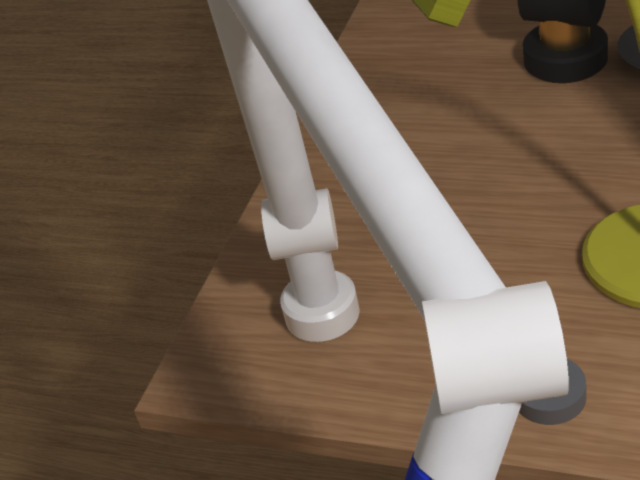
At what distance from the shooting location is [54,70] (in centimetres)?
343.6

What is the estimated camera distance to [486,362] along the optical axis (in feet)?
1.67

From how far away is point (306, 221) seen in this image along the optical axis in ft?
3.19

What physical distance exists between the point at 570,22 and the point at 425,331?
462 mm

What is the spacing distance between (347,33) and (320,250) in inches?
23.25

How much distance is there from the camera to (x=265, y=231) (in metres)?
0.98

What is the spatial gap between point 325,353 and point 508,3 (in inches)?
26.52

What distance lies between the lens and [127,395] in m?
2.29

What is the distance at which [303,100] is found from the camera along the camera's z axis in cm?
63.1

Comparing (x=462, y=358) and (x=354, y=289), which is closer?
(x=462, y=358)

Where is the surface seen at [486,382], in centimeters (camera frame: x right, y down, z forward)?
(7.9, 6.8, 51.1)

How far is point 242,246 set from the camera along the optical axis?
1190 mm

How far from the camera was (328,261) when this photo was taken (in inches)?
40.22

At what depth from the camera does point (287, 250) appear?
38.88 inches

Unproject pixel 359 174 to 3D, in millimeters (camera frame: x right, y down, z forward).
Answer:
(22, -36, 589)

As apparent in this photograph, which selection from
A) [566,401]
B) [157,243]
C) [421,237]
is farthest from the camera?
[157,243]

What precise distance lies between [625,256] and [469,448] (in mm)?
567

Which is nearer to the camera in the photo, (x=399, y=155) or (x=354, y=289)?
(x=399, y=155)

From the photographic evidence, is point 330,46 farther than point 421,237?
Yes

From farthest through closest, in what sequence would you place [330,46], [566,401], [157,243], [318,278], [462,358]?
[157,243] → [318,278] → [566,401] → [330,46] → [462,358]

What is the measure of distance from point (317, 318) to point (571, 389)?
9.81 inches

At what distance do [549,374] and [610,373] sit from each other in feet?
1.58

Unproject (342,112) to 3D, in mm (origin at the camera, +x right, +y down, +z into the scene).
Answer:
(13, -72, 610)
